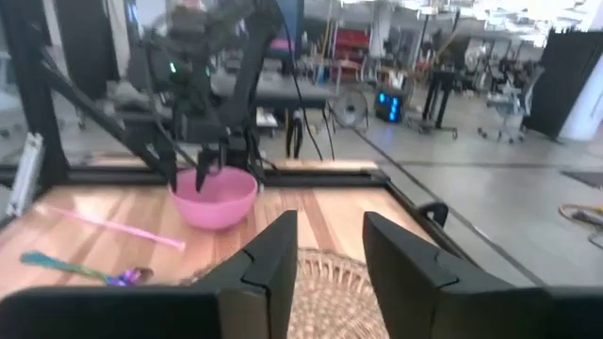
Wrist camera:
The camera is separated from the spot at 133,296 by 3 cm.
In this photo, of the spot at 8,102 and the spot at 502,255, the more distant one is the spot at 8,102.
Comparing how far the spot at 433,187 and the spot at 263,224 are from the camera, the nearer is the spot at 263,224.
The spot at 57,224 lies at roughly 51 cm from the camera.
Along the camera's viewing axis, the spot at 550,153 is 442 cm out.
A straight line from the spot at 550,153 to the spot at 502,255 would be 337 cm long.
